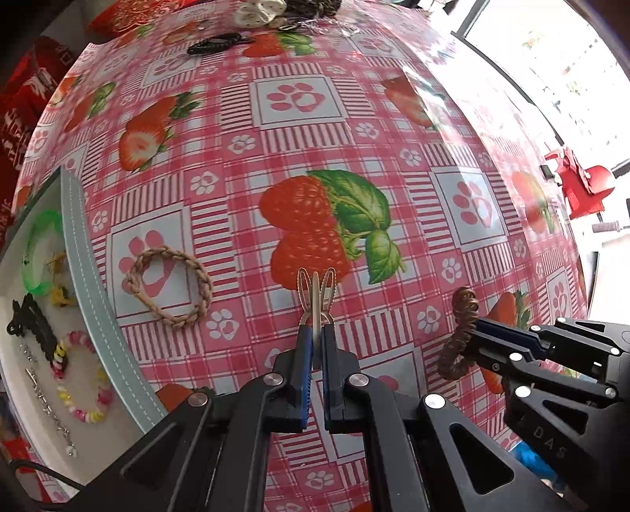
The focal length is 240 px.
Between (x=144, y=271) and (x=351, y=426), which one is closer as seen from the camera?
(x=351, y=426)

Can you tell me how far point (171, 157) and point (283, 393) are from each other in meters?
0.175

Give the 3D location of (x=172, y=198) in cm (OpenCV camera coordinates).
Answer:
(-9.9, -4.9, 13.9)

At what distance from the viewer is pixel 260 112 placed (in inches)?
6.33

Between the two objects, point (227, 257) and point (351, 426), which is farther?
point (227, 257)

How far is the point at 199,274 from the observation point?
12.8 cm

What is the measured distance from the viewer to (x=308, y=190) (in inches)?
6.01

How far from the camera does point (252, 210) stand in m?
0.146

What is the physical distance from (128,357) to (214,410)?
98 millimetres

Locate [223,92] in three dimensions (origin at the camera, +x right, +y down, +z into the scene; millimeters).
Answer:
(-84, -157, 161)

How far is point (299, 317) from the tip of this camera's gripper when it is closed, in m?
0.014

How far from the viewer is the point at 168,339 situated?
0.124 metres

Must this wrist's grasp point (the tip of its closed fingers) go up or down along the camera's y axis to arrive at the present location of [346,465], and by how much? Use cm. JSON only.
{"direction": "down", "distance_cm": 9.8}

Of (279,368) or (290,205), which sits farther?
(290,205)

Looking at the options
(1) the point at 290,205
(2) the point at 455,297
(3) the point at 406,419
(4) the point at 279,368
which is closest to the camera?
(3) the point at 406,419

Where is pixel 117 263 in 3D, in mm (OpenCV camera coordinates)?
(-140, -4, 127)

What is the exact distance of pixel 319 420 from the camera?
0.421ft

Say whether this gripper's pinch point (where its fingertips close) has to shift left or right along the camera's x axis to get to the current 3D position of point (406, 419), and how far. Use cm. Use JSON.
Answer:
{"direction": "right", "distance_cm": 2.8}

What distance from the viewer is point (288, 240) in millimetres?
145

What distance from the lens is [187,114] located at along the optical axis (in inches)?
6.02

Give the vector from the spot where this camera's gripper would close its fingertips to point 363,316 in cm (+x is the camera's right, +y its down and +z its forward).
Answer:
(2.8, -0.6, 1.2)

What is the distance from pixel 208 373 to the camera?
4.90 inches

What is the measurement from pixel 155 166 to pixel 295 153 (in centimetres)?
10.9

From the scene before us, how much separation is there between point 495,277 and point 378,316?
0.110m

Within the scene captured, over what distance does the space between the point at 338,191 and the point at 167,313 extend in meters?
0.133

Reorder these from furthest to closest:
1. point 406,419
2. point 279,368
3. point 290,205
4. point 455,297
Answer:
point 290,205 → point 455,297 → point 279,368 → point 406,419

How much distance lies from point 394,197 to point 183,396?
7.61 inches
